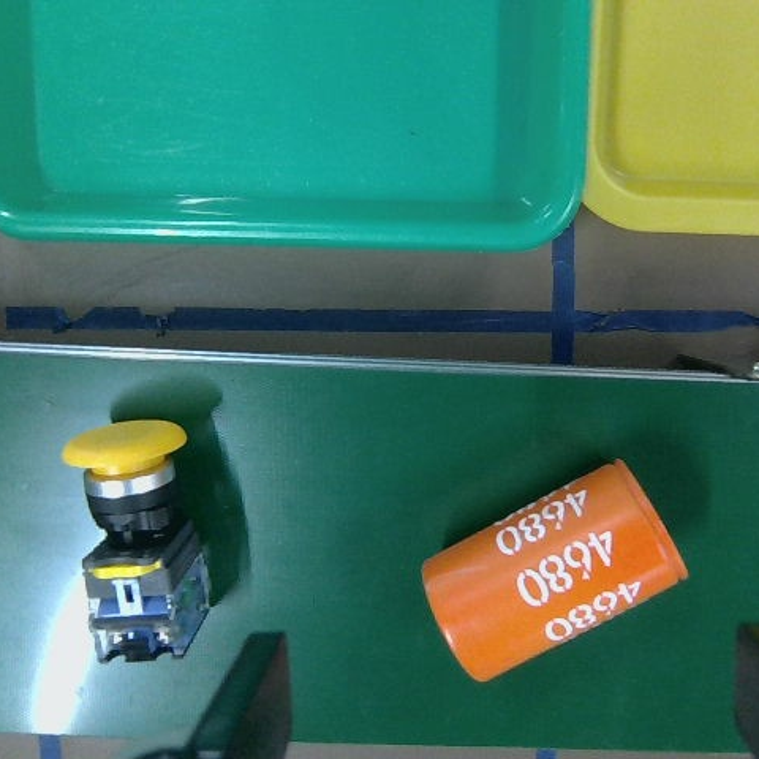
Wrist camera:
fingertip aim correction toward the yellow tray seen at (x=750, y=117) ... 5 inches right / 6 inches up.
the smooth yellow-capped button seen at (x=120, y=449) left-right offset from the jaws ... 5 inches left.
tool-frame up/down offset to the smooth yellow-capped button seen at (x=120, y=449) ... 1 inch up.
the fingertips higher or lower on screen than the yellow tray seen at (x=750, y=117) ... Lower.
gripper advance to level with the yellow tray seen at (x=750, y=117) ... 7 inches.
